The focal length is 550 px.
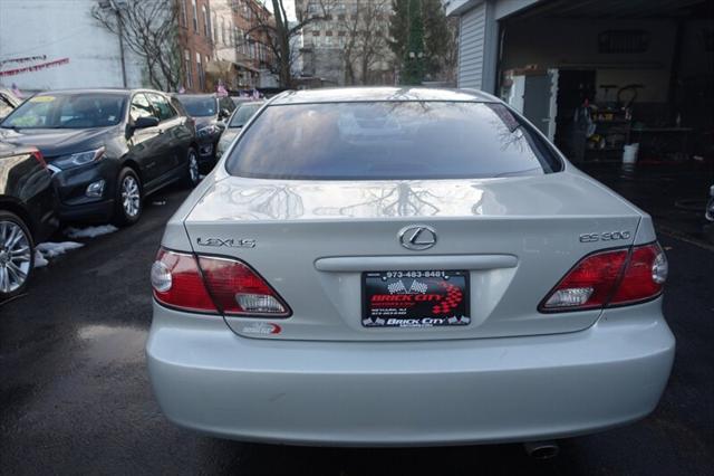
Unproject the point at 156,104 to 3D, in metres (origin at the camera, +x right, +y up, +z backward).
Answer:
(-3.10, 2.06, -8.56)

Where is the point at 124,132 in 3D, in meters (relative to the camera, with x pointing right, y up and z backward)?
(-2.91, 1.32, -6.93)

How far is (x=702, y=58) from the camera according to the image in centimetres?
1445

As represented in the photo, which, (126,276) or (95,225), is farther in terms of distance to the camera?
(95,225)

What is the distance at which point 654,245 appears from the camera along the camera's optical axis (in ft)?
6.61

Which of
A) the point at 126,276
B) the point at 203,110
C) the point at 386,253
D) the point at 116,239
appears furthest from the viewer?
the point at 203,110

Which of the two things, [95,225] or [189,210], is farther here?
[95,225]

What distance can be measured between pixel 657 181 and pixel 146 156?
8.73 meters

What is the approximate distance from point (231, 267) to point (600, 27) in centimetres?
1518

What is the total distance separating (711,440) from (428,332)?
67.5 inches

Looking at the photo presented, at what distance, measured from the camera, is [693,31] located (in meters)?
14.2

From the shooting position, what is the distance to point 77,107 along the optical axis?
23.8 feet

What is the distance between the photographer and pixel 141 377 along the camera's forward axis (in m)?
3.26

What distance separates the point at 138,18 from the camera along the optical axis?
85.5ft

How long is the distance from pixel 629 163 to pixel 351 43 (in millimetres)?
43559

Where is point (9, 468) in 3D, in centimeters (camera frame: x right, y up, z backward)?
(-156, -103, -248)

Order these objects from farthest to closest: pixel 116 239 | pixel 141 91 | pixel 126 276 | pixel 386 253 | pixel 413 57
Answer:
pixel 413 57 → pixel 141 91 → pixel 116 239 → pixel 126 276 → pixel 386 253

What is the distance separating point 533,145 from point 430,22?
5452cm

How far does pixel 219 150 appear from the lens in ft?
31.6

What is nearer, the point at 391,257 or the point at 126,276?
the point at 391,257

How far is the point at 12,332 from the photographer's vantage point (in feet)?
12.8

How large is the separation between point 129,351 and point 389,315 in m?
2.39

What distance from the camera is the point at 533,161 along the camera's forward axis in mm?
2613
